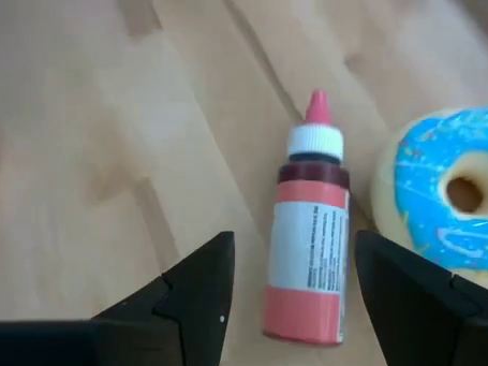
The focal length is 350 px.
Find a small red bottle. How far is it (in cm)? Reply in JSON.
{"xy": [305, 258], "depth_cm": 14.3}
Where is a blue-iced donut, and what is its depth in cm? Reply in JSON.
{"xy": [476, 199], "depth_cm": 15.6}
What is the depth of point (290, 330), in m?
0.14
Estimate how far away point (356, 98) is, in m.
0.20
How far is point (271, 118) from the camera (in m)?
0.20
